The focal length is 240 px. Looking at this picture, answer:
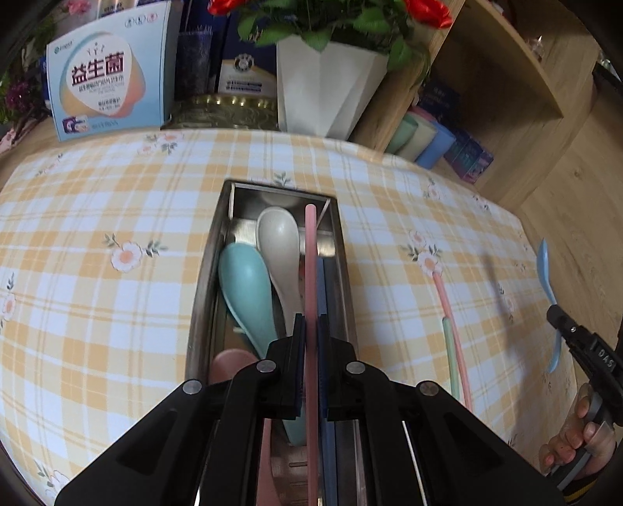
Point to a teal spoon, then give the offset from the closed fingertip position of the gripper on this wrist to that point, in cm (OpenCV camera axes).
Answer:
[245,288], offset (-4.4, -1.5, 3.1)

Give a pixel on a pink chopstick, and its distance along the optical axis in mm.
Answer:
[310, 256], 143 mm

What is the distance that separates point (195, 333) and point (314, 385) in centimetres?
6.7

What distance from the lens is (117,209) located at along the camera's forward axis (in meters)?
0.18

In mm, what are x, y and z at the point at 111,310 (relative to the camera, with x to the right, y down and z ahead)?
(-149, 38, 132)

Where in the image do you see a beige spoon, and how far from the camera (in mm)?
(278, 241), 189 mm

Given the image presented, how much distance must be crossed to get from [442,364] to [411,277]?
3.75 inches

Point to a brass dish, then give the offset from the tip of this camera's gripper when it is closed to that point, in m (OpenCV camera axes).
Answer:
(226, 113), offset (-0.159, -0.312, 0.246)

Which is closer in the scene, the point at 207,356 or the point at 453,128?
the point at 207,356

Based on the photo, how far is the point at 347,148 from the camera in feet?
1.08

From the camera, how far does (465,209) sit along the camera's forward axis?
38.3 centimetres

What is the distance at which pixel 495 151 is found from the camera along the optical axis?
461 mm

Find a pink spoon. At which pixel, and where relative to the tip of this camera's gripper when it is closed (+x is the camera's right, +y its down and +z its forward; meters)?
(230, 366), offset (-0.046, 0.027, -0.007)

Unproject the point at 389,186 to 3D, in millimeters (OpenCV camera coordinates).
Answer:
(114, -104, 320)

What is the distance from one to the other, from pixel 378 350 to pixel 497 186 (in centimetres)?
59.7

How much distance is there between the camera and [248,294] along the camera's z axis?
160 mm

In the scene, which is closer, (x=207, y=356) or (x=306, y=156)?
(x=207, y=356)

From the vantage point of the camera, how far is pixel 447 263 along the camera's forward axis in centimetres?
26.8

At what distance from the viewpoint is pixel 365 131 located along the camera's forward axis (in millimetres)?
345

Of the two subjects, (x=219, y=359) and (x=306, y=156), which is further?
(x=306, y=156)

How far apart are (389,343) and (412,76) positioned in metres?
0.32

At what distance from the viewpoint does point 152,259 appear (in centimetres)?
16.5

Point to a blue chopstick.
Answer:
(321, 283)
